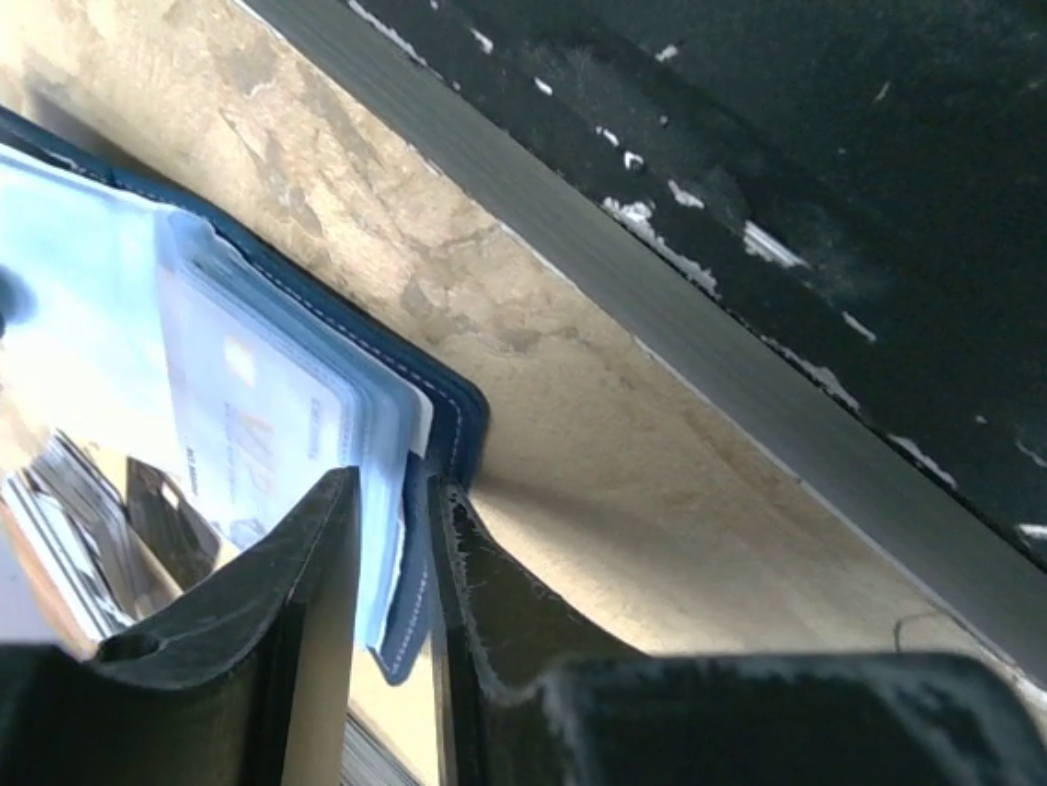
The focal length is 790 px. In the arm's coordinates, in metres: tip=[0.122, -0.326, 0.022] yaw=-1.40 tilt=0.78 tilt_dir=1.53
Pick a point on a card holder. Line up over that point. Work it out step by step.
Card holder: at (462, 413)
Going straight down, the gripper lands at: (402, 477)
Error right in the picture ≈ 0.008 m
Error up in the picture ≈ 0.018 m
Picture right, in the arm's axes = (cos(yaw), sin(yaw)) = (cos(-1.40), sin(-1.40)) = (0.170, -0.985)
Picture up, in the arm's axes = (-sin(yaw), cos(yaw)) = (0.985, 0.170)
Move = error right × picture right + error up × picture up = 0.008 × (0.170, -0.985) + 0.018 × (0.985, 0.170) = (0.019, -0.005) m
Goal = tip + move = (0.122, -0.326) + (0.019, -0.005) = (0.141, -0.331) m
Length of the move = √(0.019² + (-0.005)²) = 0.01965 m
Lined up before the move (within 0.02 m)? 0.01965 < 0.02, so yes
